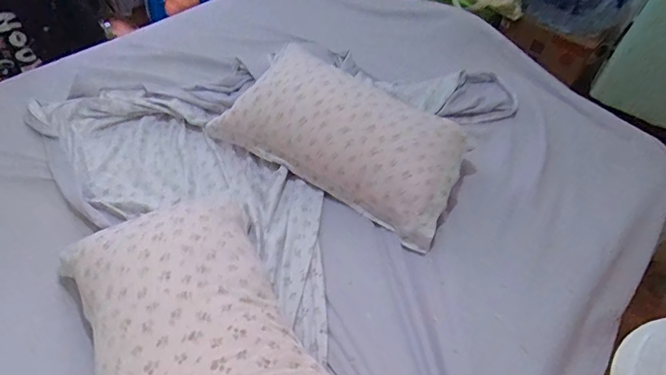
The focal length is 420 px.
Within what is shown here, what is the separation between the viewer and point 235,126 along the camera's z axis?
1206mm

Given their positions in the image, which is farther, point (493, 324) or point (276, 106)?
point (276, 106)

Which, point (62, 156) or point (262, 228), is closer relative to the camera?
point (262, 228)

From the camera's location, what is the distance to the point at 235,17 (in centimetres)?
171.3

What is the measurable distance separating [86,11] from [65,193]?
1.42 m

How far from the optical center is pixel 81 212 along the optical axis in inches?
42.16

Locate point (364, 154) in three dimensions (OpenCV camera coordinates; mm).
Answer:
(78, -80, 1043)

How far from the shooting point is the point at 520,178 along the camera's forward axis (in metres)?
1.35

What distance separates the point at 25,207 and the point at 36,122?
320 millimetres

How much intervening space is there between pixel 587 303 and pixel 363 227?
1.829 ft

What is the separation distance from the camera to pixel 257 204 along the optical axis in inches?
44.48

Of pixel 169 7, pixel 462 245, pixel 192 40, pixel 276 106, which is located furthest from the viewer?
pixel 169 7

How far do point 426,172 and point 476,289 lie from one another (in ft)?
0.96

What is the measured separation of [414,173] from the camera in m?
1.00

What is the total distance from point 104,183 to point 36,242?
0.694 ft

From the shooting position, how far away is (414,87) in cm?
135.5

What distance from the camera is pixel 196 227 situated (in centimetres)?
85.4

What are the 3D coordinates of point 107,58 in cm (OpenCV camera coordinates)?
(-78.8, -45.2, 148.3)

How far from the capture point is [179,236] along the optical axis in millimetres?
829

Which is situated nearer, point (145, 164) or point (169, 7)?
point (145, 164)

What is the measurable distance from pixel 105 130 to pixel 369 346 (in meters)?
1.02

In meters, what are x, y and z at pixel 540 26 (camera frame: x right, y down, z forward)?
(0.973, -0.754, 1.989)

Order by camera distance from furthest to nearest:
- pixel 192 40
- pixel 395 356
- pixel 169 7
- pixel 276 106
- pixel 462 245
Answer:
pixel 169 7
pixel 192 40
pixel 276 106
pixel 462 245
pixel 395 356
